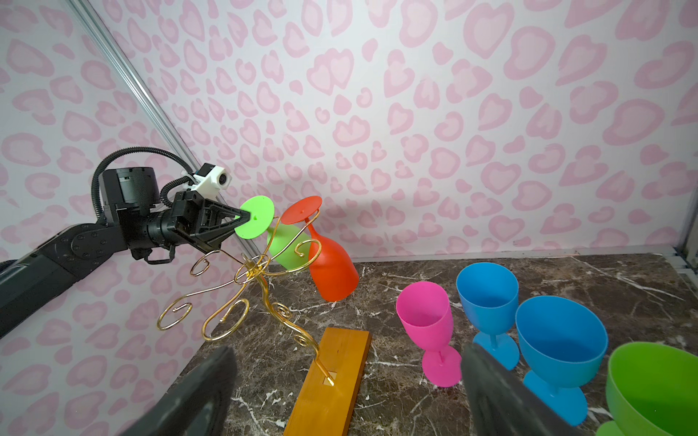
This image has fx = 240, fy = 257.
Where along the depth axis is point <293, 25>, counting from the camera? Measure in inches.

Approximately 20.5 inches

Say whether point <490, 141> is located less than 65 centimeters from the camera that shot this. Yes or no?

Yes

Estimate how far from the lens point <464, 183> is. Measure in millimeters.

Approximately 569 millimeters

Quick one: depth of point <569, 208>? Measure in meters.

Approximately 0.515 meters

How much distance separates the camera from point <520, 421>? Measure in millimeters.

Approximately 63 millimeters

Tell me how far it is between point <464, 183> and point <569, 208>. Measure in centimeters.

Approximately 21.3 centimeters

